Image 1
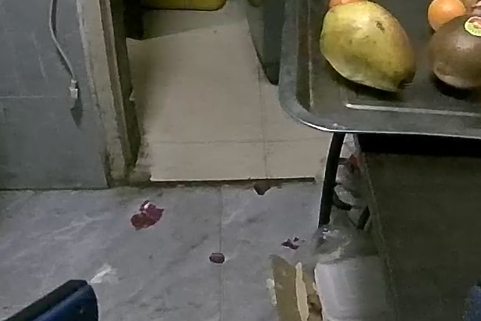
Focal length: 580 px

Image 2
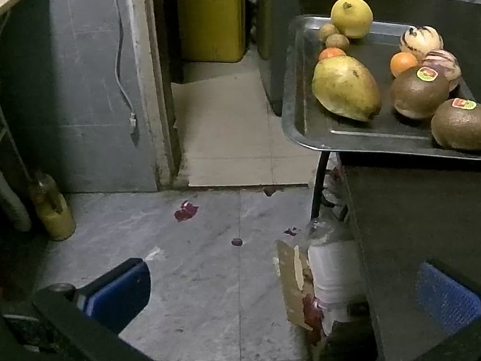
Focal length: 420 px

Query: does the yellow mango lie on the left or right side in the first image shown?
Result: Right.
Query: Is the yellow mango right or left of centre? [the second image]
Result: Right.
